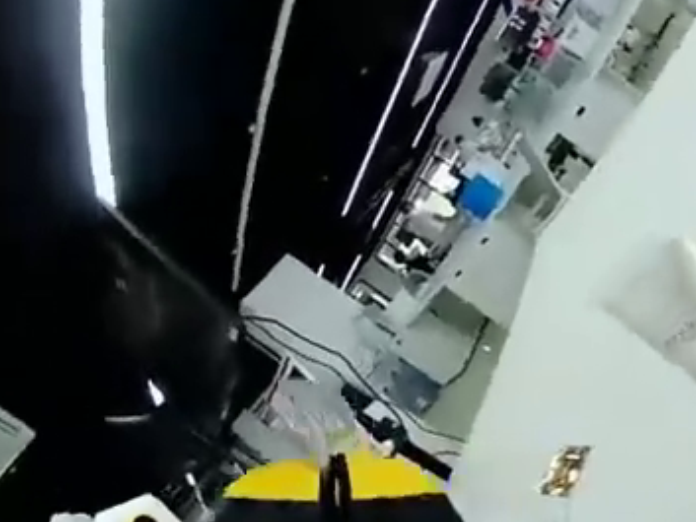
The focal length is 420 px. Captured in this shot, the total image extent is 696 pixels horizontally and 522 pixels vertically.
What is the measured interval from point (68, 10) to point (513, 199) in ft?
9.782

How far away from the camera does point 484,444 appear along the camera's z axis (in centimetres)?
64.5

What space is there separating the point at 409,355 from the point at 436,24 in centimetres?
384.5

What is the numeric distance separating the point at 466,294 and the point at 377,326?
1243mm

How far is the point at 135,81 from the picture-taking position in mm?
1955

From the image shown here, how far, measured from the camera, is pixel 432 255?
4489mm

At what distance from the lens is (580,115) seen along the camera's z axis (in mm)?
1979

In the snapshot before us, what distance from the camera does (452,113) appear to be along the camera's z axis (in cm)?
535.0

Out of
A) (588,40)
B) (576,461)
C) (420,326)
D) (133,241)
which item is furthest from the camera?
(420,326)

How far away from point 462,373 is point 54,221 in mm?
3488

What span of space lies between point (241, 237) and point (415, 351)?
2.056m

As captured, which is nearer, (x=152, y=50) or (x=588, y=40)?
(x=152, y=50)

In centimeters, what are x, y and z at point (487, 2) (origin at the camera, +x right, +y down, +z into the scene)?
(185.0, -338.4, 445.3)

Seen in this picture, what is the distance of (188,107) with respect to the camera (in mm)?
2446

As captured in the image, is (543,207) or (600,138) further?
(543,207)

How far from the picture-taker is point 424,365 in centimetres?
379.2

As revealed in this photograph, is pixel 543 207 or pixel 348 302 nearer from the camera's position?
pixel 543 207

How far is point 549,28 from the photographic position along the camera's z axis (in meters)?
3.863

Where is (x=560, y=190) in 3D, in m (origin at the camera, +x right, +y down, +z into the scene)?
(1.081, -0.363, 1.893)

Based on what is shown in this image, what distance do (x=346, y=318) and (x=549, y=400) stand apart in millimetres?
3959

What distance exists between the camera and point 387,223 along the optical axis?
19.055 feet

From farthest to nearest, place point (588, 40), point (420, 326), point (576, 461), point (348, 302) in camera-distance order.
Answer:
point (348, 302)
point (420, 326)
point (588, 40)
point (576, 461)

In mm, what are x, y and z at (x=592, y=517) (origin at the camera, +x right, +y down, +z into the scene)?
(230, 236, 281)
